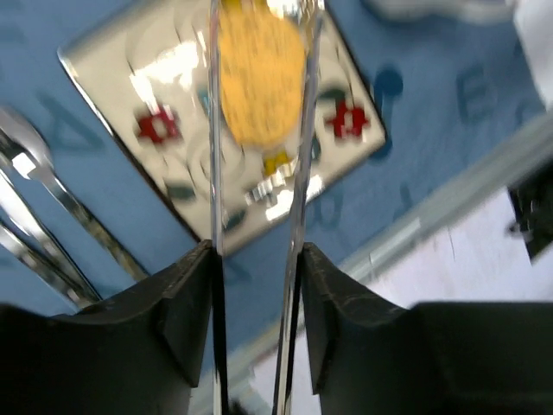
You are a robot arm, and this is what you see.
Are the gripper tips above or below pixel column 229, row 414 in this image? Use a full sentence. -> In the image, the gripper tips are above pixel column 229, row 414.
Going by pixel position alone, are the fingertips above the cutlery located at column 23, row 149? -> No.
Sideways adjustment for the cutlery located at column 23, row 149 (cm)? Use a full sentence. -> The off-center distance of the cutlery located at column 23, row 149 from the gripper centerline is 19 cm left.
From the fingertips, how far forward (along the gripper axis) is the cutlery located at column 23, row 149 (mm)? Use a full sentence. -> Counting only the direction the gripper points, the cutlery located at column 23, row 149 is ahead of the jaw tips by 120 mm.
